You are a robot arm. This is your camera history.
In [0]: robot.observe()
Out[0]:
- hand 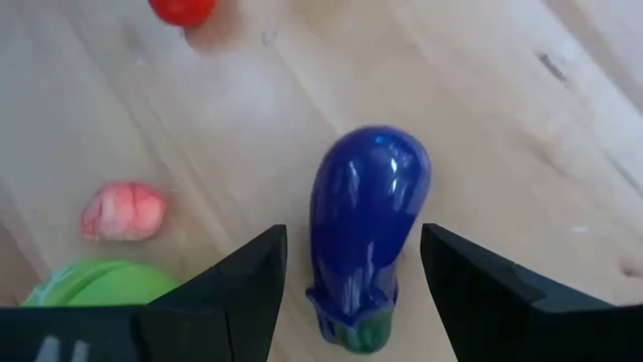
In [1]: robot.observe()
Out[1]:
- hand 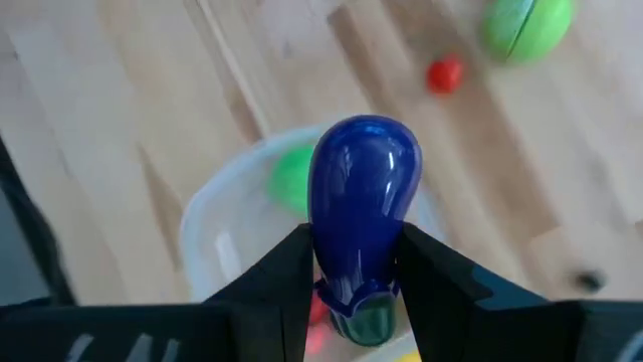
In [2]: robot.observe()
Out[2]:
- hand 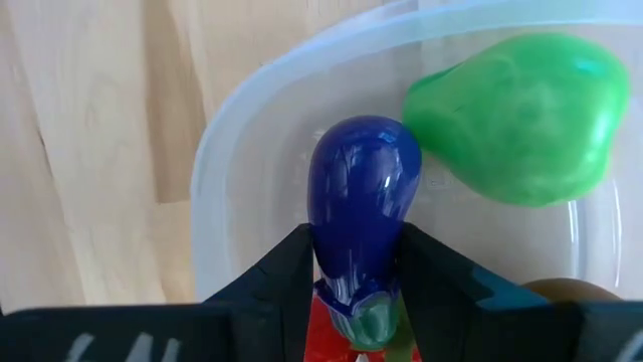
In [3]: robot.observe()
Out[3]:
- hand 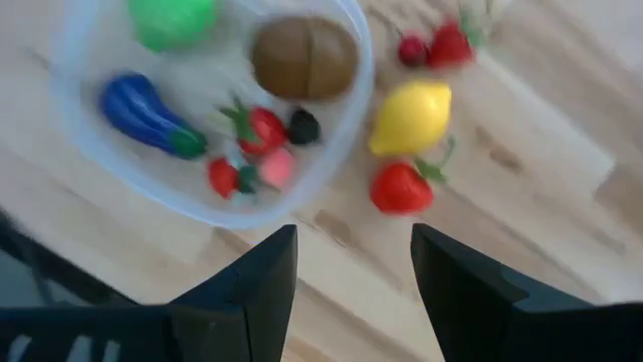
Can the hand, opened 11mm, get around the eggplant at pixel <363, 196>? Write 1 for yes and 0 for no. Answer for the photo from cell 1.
0
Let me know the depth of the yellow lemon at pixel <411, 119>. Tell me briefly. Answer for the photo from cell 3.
Depth: 201mm.
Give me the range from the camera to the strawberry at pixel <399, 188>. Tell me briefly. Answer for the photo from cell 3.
Its depth is about 217mm.
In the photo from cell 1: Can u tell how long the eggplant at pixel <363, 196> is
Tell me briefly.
Looks like 67mm.
